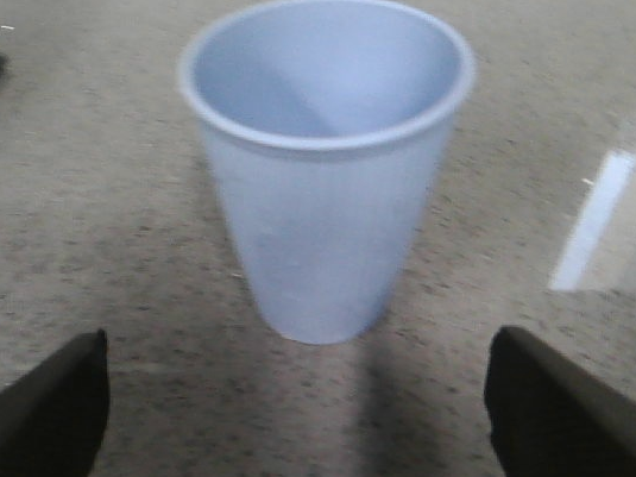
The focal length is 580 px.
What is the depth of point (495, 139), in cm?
31.2
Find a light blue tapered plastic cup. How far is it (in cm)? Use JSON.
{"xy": [325, 165], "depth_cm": 14.3}
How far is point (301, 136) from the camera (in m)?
0.22
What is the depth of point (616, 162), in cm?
29.6
